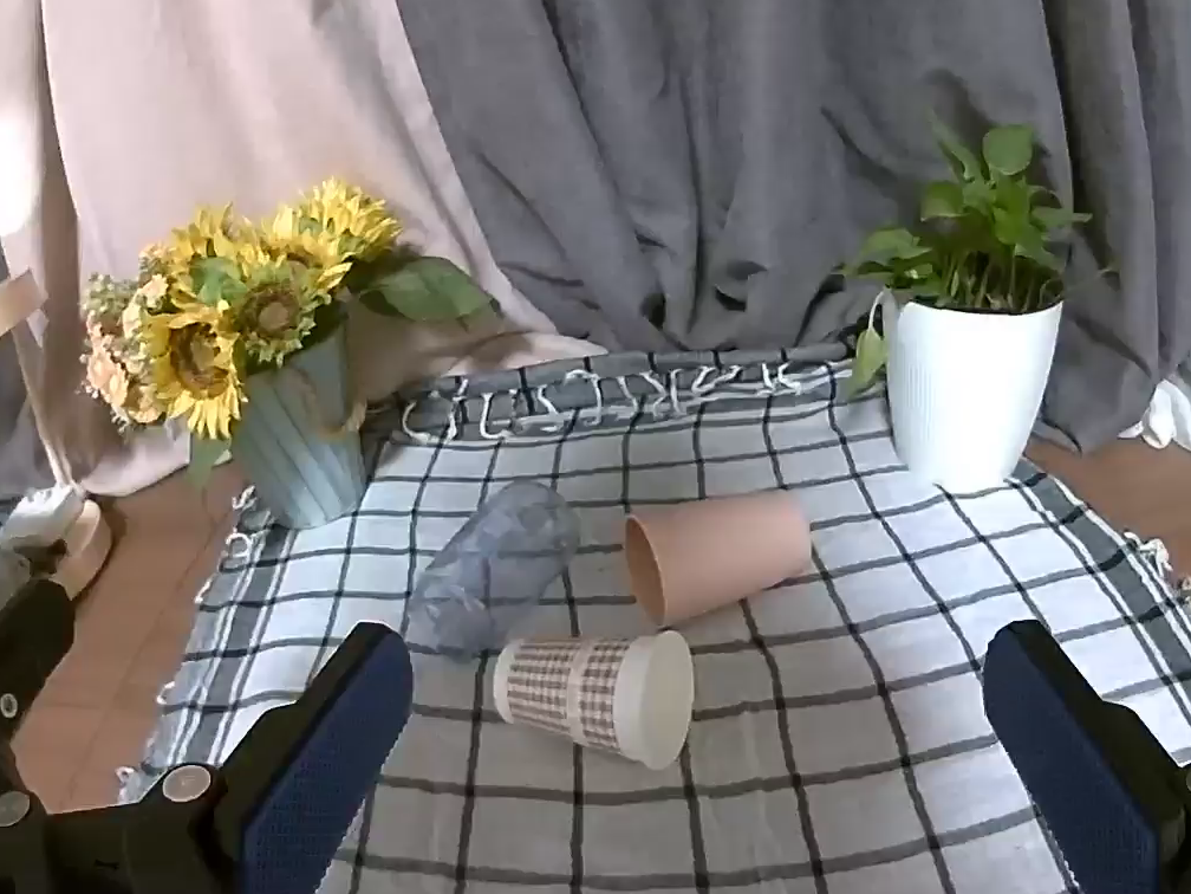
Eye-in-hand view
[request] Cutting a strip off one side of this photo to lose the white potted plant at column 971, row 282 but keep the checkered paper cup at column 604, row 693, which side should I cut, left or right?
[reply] Right.
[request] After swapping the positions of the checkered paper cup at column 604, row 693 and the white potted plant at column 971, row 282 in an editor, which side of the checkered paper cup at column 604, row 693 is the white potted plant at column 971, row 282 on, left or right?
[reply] Left.
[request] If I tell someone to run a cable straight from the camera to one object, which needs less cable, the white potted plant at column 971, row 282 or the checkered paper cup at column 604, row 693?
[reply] The checkered paper cup.
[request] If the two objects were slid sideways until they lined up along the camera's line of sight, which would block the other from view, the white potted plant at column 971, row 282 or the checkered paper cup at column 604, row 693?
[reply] The checkered paper cup.
